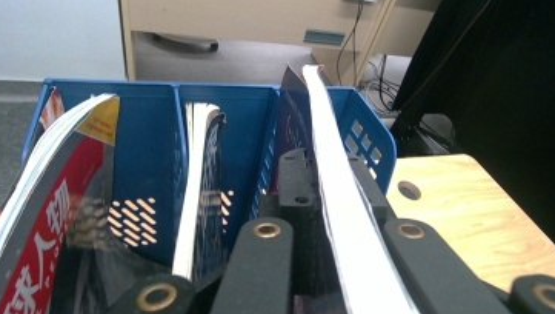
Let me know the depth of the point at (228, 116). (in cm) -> 29.0 centimeters.
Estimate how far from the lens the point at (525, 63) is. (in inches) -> 55.0 inches.
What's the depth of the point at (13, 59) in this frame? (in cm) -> 129.6 centimeters.
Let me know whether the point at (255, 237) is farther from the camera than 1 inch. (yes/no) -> Yes.
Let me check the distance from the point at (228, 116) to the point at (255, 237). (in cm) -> 22.9 centimeters.
